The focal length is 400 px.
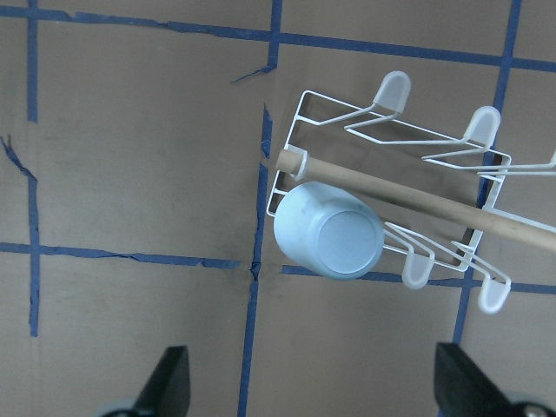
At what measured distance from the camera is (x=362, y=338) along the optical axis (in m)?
0.461

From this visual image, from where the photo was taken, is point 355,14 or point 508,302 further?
point 508,302

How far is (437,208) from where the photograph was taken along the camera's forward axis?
25.8 cm

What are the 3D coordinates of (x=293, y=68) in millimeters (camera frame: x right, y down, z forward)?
(10, -140, 407)

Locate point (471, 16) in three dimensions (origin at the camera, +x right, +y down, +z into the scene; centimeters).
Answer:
(19.0, -19.1, 40.3)

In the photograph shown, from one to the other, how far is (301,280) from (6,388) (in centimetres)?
36.4

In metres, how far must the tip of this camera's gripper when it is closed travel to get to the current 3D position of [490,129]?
0.204

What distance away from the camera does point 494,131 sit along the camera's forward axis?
0.271m

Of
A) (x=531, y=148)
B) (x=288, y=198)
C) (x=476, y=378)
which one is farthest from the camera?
(x=531, y=148)

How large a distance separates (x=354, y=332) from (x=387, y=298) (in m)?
0.054

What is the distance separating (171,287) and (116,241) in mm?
77

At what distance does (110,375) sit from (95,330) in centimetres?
5.7

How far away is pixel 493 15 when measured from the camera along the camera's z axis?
15.89 inches

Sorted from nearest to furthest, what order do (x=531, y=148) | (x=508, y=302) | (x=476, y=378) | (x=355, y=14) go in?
(x=476, y=378) < (x=355, y=14) < (x=531, y=148) < (x=508, y=302)

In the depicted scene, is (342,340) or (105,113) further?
(342,340)

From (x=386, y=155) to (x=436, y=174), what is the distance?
59 mm

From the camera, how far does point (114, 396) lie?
0.465 m

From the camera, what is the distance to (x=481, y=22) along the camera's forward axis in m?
0.404

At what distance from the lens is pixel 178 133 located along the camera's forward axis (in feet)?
1.361

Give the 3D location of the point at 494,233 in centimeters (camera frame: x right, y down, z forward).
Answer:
(14.0, 1.8, 26.5)

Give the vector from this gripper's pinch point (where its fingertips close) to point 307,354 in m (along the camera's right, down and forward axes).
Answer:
(0.018, 0.111, 0.303)

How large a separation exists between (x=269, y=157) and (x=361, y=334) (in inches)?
8.93

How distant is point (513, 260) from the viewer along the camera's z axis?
450 mm

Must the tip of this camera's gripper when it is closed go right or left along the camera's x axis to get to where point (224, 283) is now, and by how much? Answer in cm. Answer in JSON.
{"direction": "left", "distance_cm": 7.6}

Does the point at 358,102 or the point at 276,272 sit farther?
the point at 276,272

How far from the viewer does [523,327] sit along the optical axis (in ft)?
1.526

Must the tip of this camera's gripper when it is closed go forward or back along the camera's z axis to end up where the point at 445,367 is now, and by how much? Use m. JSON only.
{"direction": "back", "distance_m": 0.024}
